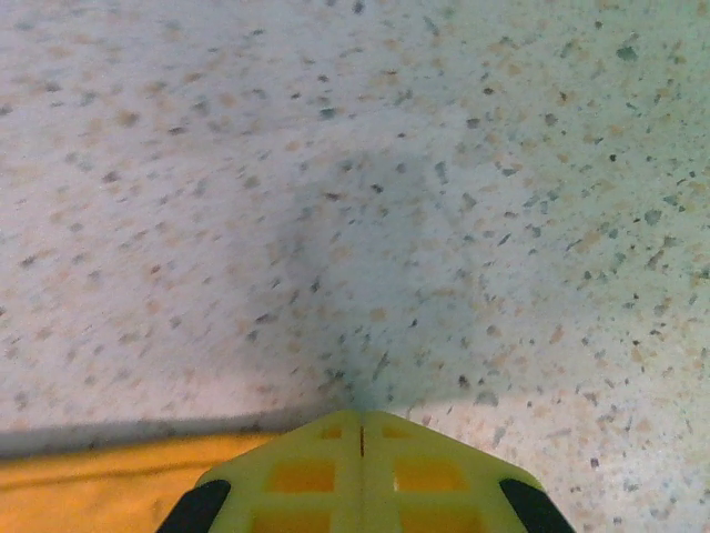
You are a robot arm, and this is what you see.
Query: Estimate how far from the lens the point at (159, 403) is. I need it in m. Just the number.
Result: 0.101
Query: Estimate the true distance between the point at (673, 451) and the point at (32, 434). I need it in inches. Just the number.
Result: 6.1
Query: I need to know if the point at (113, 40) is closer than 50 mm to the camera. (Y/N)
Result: N
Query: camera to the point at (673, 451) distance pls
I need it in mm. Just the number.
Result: 103
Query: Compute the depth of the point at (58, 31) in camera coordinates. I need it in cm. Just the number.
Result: 8.9
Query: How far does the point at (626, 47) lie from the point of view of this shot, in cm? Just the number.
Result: 8.9
